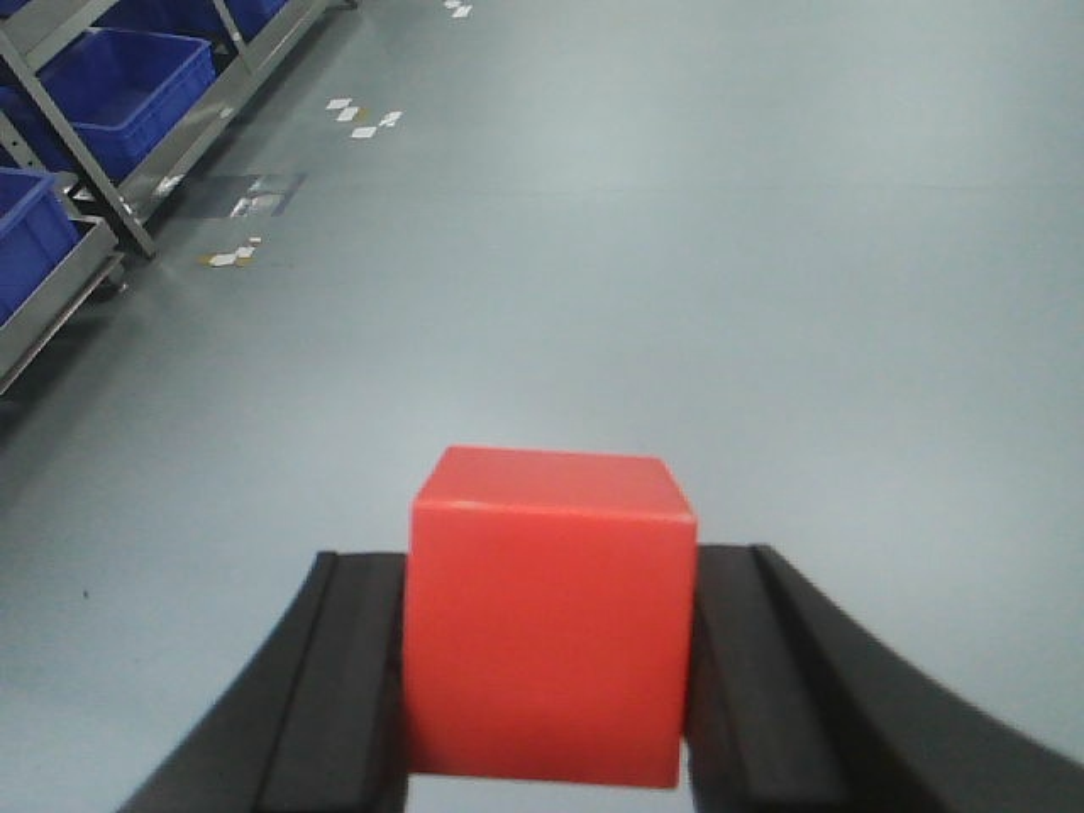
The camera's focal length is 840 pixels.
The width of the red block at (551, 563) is 33 mm.
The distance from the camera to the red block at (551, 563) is 97 mm.
